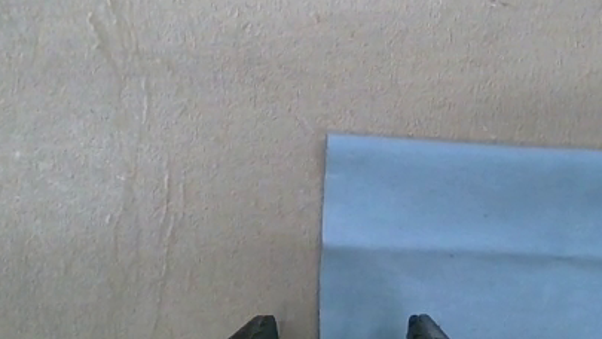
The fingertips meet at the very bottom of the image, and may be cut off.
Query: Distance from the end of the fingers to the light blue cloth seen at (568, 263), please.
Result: 0.069 m
